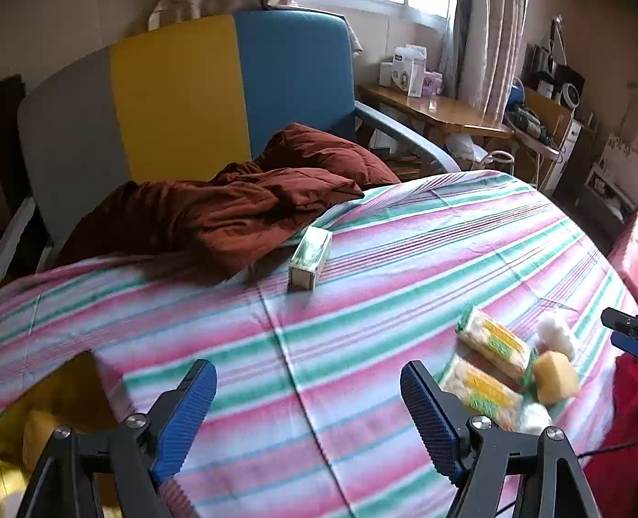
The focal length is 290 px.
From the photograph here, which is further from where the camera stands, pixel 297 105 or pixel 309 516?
pixel 297 105

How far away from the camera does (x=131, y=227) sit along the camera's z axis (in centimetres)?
33.0

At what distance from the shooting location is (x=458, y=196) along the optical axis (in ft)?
1.623

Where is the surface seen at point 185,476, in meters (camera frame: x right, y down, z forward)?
(-0.111, 0.179, 0.165)

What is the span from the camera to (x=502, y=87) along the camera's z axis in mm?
1087

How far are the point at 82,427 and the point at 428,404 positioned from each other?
31.3 cm

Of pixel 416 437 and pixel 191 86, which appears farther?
pixel 191 86

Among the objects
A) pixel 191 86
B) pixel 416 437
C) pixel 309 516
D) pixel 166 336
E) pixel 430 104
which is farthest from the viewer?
pixel 430 104

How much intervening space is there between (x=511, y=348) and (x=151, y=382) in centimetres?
38.0

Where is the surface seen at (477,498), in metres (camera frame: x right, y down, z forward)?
(0.038, 0.053, 0.040)

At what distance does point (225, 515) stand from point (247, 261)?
25.7 cm

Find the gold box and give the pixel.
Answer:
(9, 448)

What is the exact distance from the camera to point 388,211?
433 millimetres

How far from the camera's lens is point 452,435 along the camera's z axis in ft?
0.215

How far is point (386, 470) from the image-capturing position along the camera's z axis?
0.600ft

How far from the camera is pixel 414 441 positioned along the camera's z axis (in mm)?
202

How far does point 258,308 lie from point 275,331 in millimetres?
34

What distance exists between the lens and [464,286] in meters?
0.339
